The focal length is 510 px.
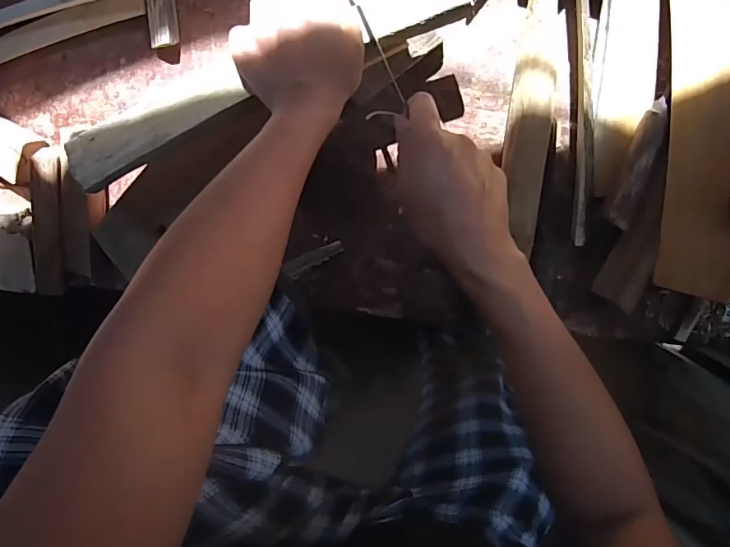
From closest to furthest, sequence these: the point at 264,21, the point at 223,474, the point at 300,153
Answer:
the point at 223,474
the point at 300,153
the point at 264,21

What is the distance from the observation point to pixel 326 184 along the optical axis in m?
0.50

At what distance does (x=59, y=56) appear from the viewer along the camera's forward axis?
489 mm

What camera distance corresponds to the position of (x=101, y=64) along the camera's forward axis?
0.49 m

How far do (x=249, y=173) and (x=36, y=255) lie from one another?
42.7cm

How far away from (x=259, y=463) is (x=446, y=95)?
1.144ft

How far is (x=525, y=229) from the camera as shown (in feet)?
1.42

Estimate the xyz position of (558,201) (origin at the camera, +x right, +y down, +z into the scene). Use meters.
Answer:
(0.184, -0.068, 0.454)

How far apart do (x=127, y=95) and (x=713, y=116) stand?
1.918 ft

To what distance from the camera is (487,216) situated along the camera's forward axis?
0.33 m

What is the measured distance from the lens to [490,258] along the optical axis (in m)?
0.32

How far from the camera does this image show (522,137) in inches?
16.05

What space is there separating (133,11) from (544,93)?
421 millimetres

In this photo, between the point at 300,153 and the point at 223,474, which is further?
the point at 300,153

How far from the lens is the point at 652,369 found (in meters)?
1.13

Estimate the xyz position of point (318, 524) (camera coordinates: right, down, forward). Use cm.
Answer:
(-3.3, 19.7, 36.2)

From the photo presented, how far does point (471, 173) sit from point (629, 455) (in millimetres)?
214

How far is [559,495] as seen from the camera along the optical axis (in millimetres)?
300

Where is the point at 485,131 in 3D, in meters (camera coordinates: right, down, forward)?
(0.114, -0.132, 0.449)

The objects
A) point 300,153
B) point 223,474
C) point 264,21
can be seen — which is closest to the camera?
point 223,474

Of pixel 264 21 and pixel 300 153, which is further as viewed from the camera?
pixel 264 21

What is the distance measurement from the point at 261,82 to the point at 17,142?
0.38 meters
